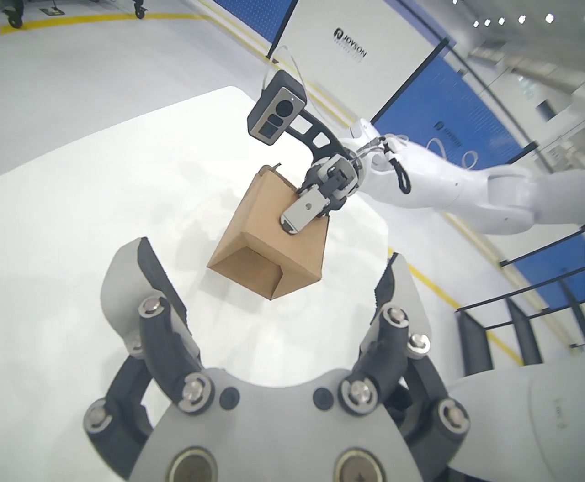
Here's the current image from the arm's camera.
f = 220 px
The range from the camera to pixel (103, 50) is 125 cm.
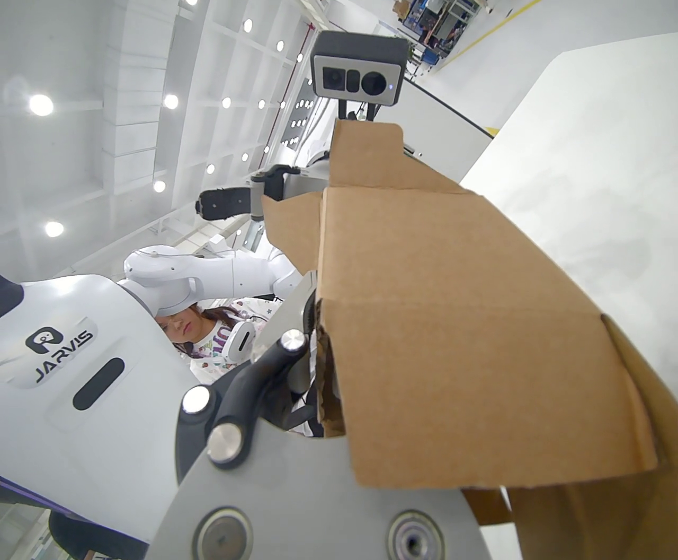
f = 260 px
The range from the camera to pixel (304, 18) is 510 cm.
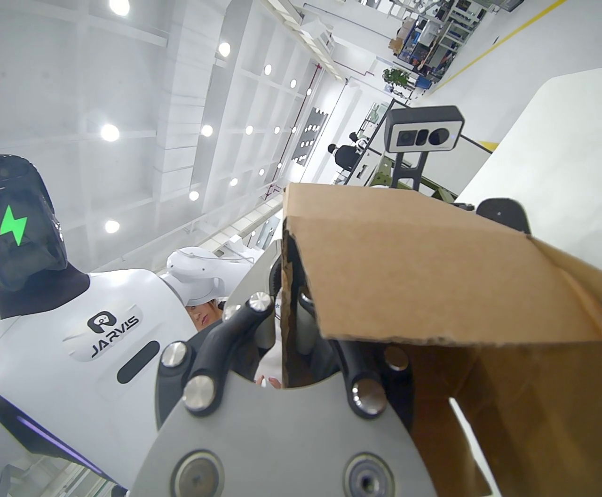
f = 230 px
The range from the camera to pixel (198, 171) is 480 cm.
